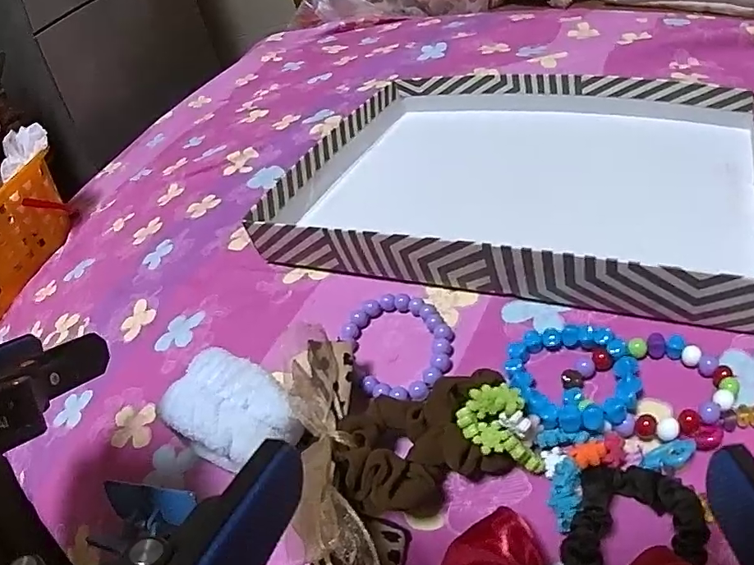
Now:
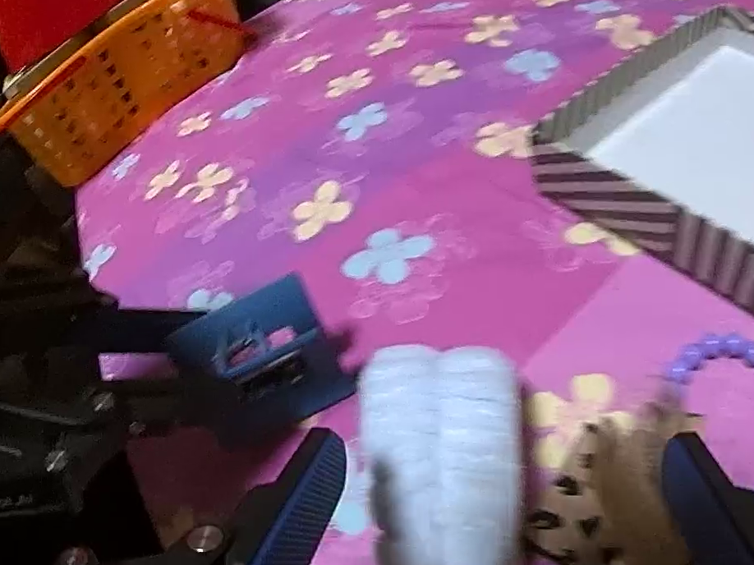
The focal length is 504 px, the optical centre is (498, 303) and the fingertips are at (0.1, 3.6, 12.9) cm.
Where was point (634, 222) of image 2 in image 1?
[314, 253]
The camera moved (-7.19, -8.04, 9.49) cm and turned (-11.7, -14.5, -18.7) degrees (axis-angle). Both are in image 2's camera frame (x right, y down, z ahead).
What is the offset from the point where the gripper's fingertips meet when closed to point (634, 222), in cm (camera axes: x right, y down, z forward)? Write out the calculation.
Match in image 1: (314, 253)
Lens distortion: too large to triangulate
Depth by eye ≈ 20.8 cm
Right of the camera ≈ 5.8 cm
Down from the camera ≈ -3.5 cm
Offset = (right, down, depth) − fingertips = (5.8, -3.5, 20.8) − (0.1, 3.6, 12.9) = (5.7, -7.1, 7.9) cm
Between the fingers? no
